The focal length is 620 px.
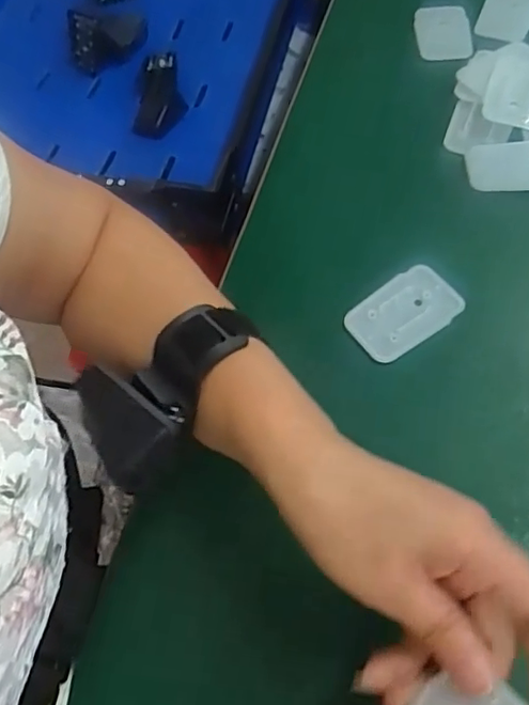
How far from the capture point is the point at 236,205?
62.1cm

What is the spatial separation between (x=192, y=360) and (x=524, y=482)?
0.19 metres

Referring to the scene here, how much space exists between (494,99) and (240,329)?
28.2cm

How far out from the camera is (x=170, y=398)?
292 millimetres

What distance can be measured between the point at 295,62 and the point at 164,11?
19.9cm

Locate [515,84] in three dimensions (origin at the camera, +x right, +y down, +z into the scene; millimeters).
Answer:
(184, -197, 422)

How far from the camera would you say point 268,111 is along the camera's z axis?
79.6 cm

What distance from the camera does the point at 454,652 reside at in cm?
24.5

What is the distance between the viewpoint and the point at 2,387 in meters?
0.21

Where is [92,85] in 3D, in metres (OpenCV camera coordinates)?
(-0.221, -0.347, 0.772)

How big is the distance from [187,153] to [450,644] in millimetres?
590

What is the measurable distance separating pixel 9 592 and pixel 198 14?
824 mm

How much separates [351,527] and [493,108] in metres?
0.33

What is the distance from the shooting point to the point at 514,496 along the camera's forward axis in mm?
328

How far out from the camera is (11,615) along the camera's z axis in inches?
8.42

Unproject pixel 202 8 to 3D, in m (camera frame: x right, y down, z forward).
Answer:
(-0.087, -0.490, 0.826)

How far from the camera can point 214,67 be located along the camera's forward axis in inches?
31.96

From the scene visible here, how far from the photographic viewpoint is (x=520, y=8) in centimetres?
47.2
